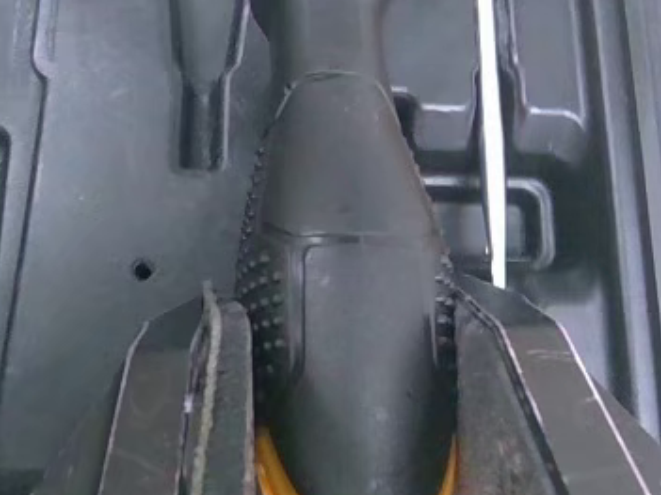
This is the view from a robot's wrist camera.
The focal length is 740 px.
**Question:** Give the depth of the screwdriver at [334, 110] relative to the camera. Reply in plain English.
**Answer:** About 0.089 m from the camera.

**Question:** What is the depth value of the surface at [268, 166]? Reply in plain English.
**Answer:** Its depth is about 0.090 m.

**Question:** At what distance from the camera does the surface at [413, 204] appear? Reply in plain English.
**Answer:** It's roughly 0.086 m from the lens.

**Question:** Range to the surface at [14, 102]? Reply in plain English.
**Answer:** It's 0.134 m away.

**Question:** does the surface at [398, 337] sit further than 0.15 m away from the lens
**Answer:** No.

**Question:** What's the straight distance from the surface at [413, 204] over to the screwdriver at [334, 110]? Reply in plain English.
**Answer:** Looks like 0.015 m.

